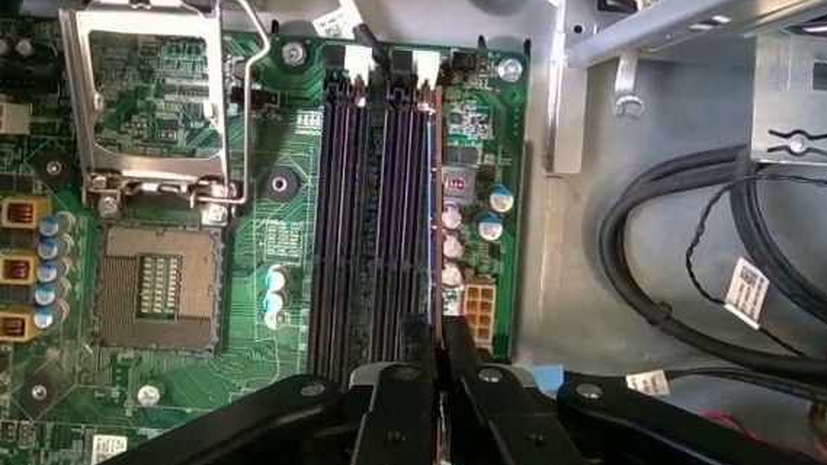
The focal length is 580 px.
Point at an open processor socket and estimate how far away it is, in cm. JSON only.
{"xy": [156, 297], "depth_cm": 19.0}
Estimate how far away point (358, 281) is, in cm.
18.7
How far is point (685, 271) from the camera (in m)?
0.209
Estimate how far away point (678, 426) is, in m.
0.093
